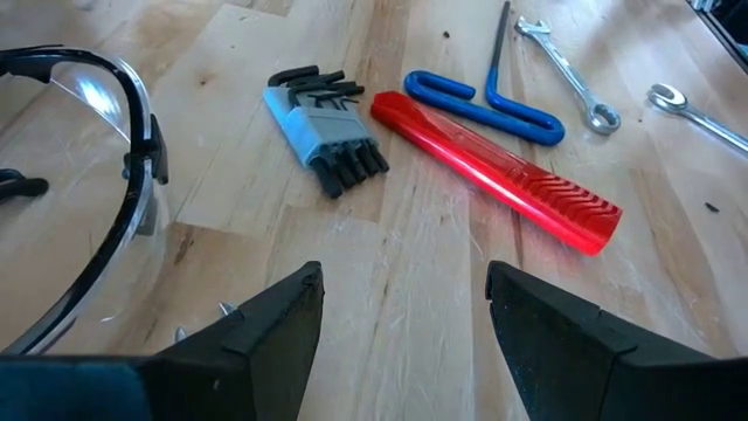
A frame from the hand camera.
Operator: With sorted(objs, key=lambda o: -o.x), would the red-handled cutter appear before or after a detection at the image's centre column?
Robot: before
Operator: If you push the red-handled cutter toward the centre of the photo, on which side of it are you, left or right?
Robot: right
